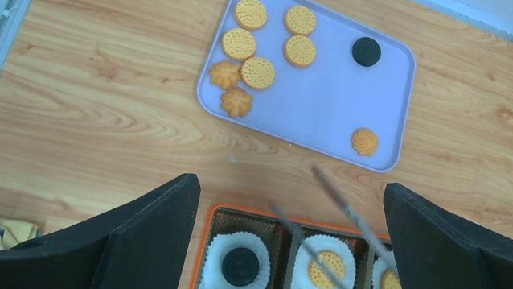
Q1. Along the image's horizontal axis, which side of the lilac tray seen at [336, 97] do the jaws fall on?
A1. Left.

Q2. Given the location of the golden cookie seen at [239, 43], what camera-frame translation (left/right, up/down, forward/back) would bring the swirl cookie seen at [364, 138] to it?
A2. Left: 0.180m, up: 0.131m and back: 0.029m.

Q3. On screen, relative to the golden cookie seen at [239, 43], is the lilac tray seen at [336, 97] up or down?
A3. Down.

